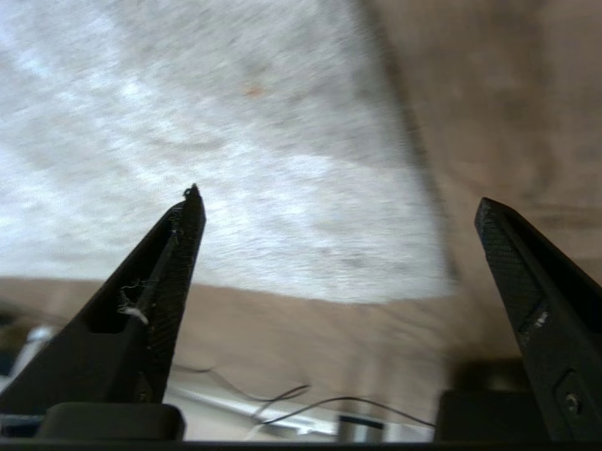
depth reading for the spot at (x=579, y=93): 15.5 centimeters
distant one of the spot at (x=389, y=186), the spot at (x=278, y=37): the spot at (x=389, y=186)
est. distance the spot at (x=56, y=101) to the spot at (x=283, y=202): 13.3 centimeters
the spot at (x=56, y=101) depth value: 21.2 centimeters
